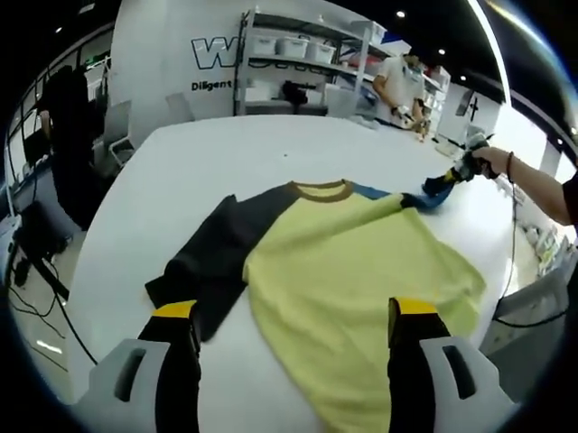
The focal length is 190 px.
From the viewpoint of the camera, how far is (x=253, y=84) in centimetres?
177.8

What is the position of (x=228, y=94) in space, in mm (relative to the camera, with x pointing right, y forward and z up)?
(-841, 2023, 1586)

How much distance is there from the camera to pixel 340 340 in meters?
0.159

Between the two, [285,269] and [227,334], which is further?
[285,269]

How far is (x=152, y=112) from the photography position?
157.4 centimetres

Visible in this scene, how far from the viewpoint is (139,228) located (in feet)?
0.789

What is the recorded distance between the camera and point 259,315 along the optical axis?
17.6 centimetres

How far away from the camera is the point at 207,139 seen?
57.3 centimetres

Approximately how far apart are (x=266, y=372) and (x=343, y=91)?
2674 millimetres

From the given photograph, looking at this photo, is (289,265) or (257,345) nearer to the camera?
(257,345)

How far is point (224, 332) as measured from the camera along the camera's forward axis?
0.157m

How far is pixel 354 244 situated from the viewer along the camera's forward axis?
0.264m

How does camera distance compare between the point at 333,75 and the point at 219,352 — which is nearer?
the point at 219,352

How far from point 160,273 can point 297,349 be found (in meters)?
0.186

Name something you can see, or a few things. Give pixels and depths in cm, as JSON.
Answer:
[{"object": "white table", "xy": [217, 153], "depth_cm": 47.6}]

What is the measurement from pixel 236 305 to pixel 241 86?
2.049 metres

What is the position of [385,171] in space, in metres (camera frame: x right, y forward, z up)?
(0.268, 0.506, 0.130)

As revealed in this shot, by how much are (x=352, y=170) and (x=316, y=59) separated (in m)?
2.062
